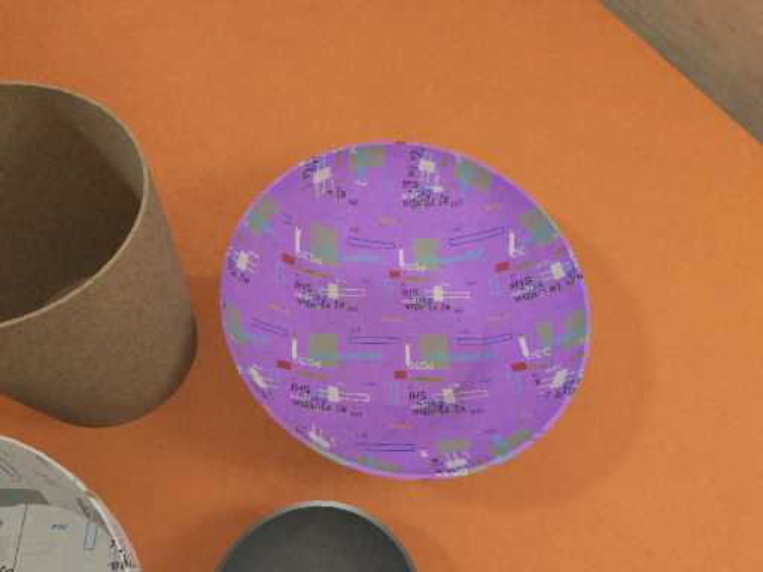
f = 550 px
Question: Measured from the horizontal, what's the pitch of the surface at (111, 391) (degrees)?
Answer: 88 degrees

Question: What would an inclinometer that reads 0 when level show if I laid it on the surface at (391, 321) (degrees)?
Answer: 0 degrees

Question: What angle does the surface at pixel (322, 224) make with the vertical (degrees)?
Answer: 50 degrees

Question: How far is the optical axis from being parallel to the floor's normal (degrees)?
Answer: 28 degrees

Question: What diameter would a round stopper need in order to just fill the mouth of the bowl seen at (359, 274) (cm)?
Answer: 25.0 centimeters

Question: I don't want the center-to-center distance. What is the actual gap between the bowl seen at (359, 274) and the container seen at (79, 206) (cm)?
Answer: 2.0 centimeters

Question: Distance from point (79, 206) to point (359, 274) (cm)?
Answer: 20.3 centimeters

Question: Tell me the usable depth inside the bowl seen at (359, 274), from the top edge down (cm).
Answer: 5.9 centimeters

